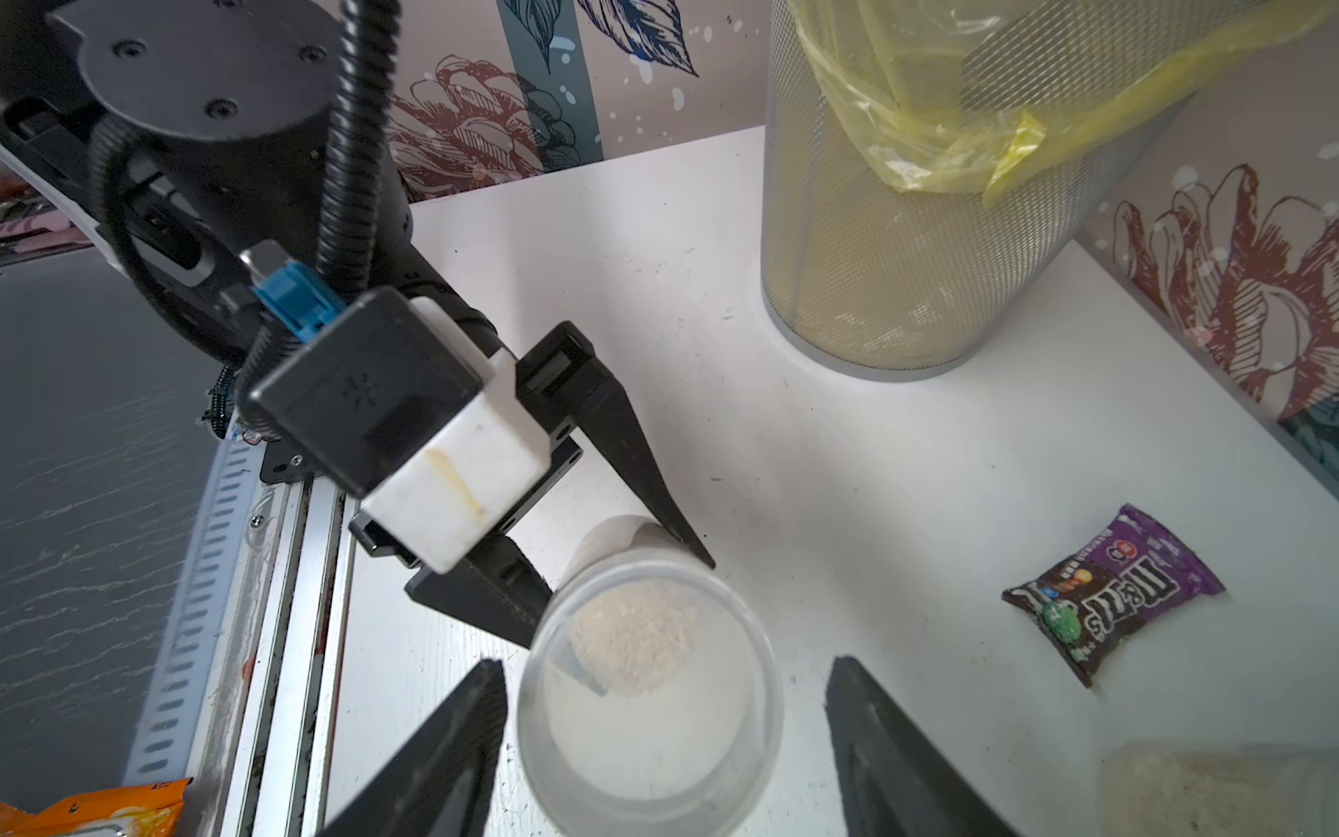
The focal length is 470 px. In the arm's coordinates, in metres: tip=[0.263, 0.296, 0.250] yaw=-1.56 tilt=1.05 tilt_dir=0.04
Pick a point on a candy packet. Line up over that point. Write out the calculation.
Candy packet: pixel (1137, 573)
Going straight down, the gripper lands at: (687, 726)
Offset right in the image ≈ 0.287 m
Offset up in the image ≈ 0.079 m
Image right, in the arm's axes = (cos(yaw), sin(yaw)) = (cos(-1.56), sin(-1.56)) = (0.011, -1.000)
Image up, in the arm's axes = (-sin(yaw), cos(yaw)) = (1.000, 0.011)
Move = offset right × image right + offset up × image up = 0.287 × (0.011, -1.000) + 0.079 × (1.000, 0.011) = (0.082, -0.286) m
Target = tip + move = (0.263, 0.296) + (0.082, -0.286) = (0.345, 0.010) m
Length of the move = √(0.082² + (-0.286)²) = 0.298 m
Lined up before moving (within 0.02 m)? 0.298 ≥ 0.02, so no
